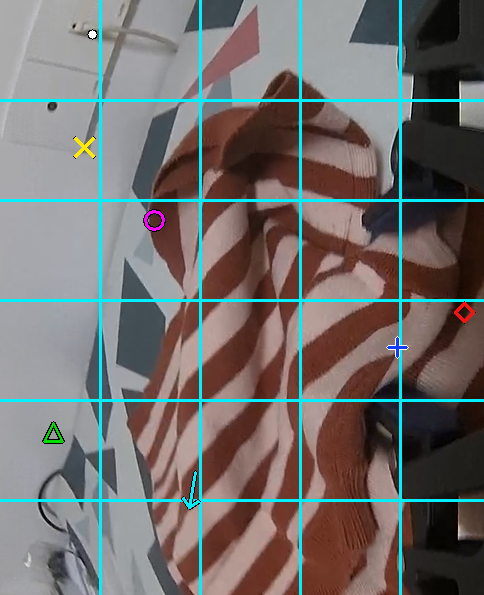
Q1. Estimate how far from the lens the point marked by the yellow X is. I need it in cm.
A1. 47.4 cm

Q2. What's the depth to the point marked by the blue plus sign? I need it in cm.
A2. 14.5 cm

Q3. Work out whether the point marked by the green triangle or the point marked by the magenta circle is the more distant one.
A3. The point marked by the green triangle

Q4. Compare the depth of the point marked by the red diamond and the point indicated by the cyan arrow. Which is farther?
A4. The point indicated by the cyan arrow

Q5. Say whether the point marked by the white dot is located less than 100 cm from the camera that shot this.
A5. Yes

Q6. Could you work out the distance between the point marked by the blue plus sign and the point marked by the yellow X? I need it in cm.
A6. 43.5 cm

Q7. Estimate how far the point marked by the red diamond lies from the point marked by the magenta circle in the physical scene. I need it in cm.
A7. 19.4 cm

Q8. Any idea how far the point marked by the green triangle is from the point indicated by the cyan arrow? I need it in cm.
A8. 46.1 cm

